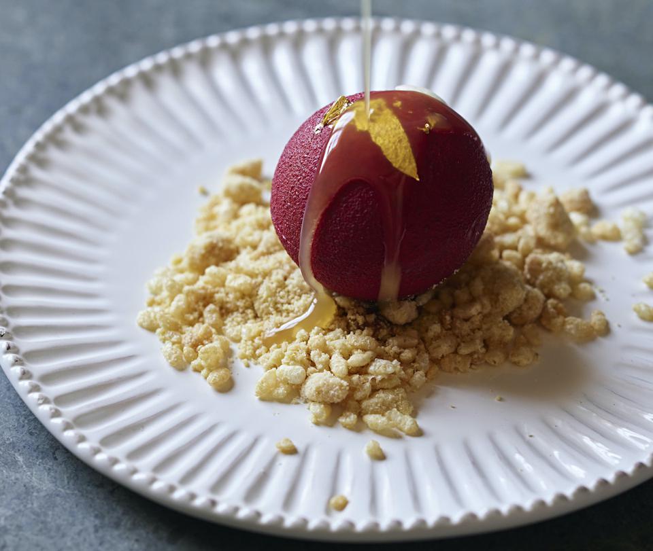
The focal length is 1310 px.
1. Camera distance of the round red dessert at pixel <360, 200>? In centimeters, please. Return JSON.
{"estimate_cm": 37.7}
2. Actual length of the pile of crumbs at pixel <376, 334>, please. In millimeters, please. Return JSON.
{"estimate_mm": 156}
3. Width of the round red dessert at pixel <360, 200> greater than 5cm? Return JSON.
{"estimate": true}
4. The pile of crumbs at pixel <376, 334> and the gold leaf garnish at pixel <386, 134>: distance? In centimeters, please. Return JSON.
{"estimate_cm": 6.2}
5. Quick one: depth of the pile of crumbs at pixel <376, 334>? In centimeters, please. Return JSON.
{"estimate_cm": 39.7}
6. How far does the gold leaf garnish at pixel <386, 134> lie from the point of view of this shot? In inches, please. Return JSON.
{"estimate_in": 14.8}
